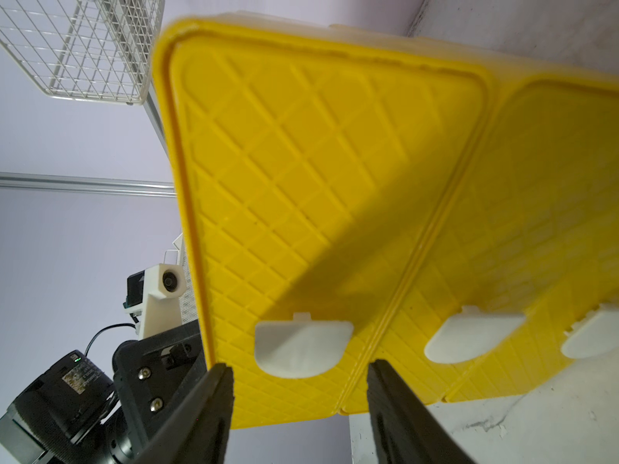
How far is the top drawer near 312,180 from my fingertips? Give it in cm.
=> Estimated at 6.9 cm.
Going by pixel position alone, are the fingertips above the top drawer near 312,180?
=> No.
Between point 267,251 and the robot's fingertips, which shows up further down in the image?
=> The robot's fingertips are further down in the image.
